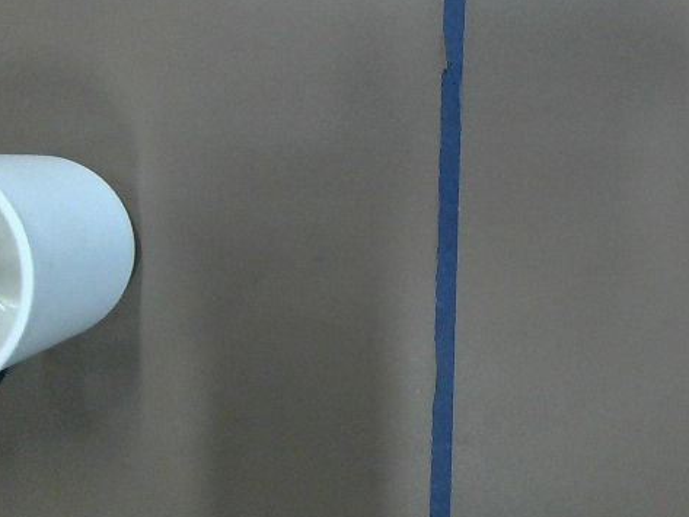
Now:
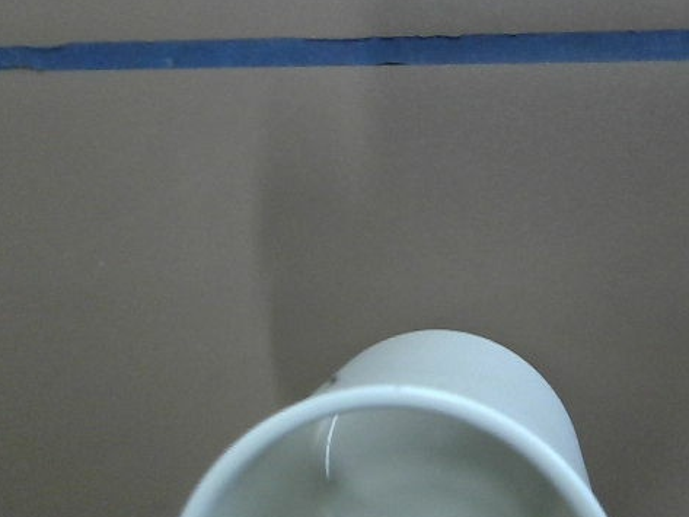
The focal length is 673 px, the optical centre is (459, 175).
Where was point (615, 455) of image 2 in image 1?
[168, 239]
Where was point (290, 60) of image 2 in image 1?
out of view
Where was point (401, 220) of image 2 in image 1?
[31, 84]
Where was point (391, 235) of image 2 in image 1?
[24, 93]
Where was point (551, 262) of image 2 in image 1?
[129, 114]
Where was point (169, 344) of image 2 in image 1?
out of view
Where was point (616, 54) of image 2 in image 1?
out of view
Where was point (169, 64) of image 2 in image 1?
out of view
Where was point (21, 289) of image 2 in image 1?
out of view
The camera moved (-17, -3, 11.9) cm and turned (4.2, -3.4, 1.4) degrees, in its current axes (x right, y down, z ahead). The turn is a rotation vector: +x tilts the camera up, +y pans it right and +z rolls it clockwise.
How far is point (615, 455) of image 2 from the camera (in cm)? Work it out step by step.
In image 1: (168, 239)
Lens distortion: small
Corrected for the turn = (168, 239) rotated by (-4.2, 3.4, -1.4) degrees = (214, 294)
Shift in x = 214 - 615 = -401 px
Pixels from centre = 214 - 459 = -245 px
Depth = (focal length × move right - pixels from centre × move ahead) / shift = (673 × (-17) - (-245) × 11.9) / (-401) = (-11441 - (-2915.5)) / (-401) = -8525.5 / (-401) = 21.3 cm
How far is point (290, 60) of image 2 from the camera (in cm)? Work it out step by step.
In image 1: out of view, so can't triangulate
Depth by eye ≈ 22.6 cm
